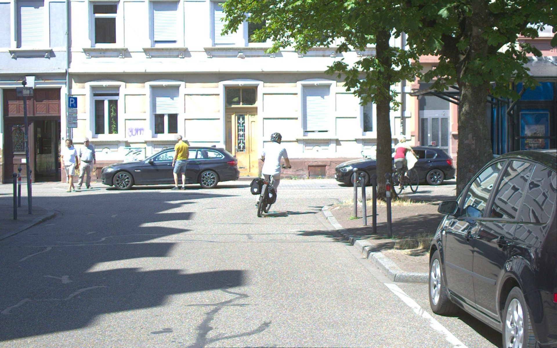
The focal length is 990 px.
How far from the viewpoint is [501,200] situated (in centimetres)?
794

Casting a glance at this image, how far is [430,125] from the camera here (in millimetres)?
40039

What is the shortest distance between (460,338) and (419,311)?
146 centimetres

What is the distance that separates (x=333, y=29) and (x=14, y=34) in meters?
19.6

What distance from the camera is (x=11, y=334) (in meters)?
8.49

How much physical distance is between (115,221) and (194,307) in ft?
36.4

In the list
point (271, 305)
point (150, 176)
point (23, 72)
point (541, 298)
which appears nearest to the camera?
point (541, 298)

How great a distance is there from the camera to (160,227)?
19.2 metres

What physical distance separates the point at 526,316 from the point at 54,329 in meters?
4.04

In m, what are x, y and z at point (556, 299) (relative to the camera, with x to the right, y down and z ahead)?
(1.81, 0.83, 6.44)

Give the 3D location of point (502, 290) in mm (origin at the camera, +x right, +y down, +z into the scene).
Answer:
(1682, 888, 7395)

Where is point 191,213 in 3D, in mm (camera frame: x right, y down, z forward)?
(-1948, 959, 22605)

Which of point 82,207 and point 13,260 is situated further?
point 82,207

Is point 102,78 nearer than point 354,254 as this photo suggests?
No

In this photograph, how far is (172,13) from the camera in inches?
1556

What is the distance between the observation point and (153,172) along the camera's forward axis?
34654 mm

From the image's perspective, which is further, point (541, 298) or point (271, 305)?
point (271, 305)

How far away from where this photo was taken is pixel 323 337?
27.6 feet

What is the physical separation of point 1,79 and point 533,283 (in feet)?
116

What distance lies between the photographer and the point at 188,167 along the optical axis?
1349 inches

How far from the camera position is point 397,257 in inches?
523

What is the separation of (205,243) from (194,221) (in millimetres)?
4257

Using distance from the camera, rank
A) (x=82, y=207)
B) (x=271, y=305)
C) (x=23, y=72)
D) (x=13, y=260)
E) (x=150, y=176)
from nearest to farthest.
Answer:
(x=271, y=305), (x=13, y=260), (x=82, y=207), (x=150, y=176), (x=23, y=72)
